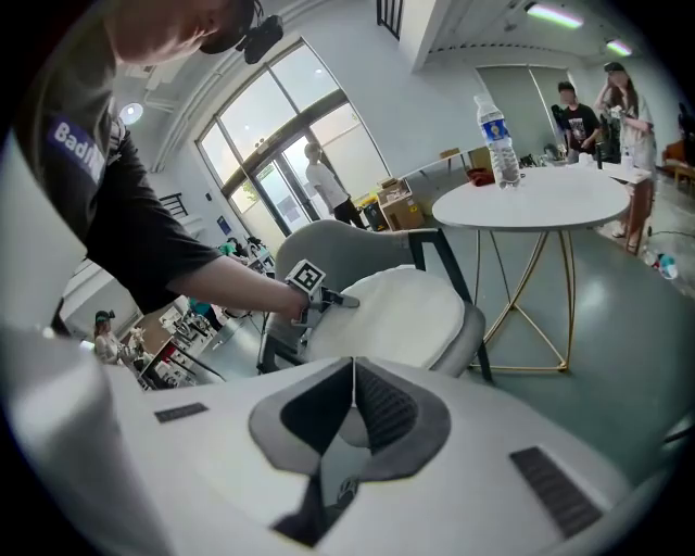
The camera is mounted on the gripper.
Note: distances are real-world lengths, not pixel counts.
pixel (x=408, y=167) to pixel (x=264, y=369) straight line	3.02 m
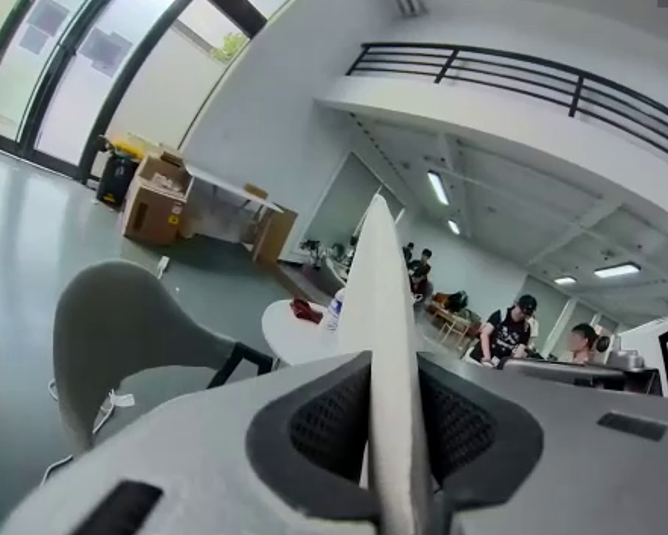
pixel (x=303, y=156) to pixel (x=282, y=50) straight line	1.48 m
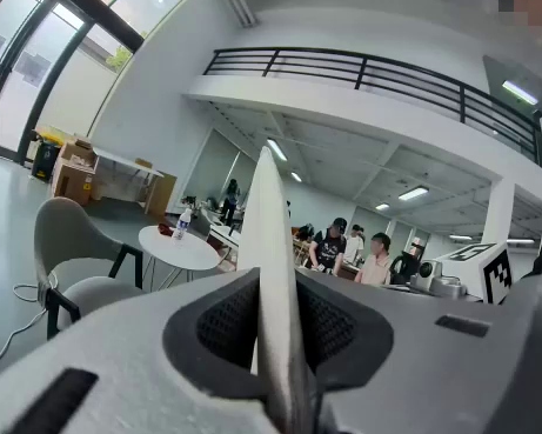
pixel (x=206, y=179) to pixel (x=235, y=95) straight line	2.69 m
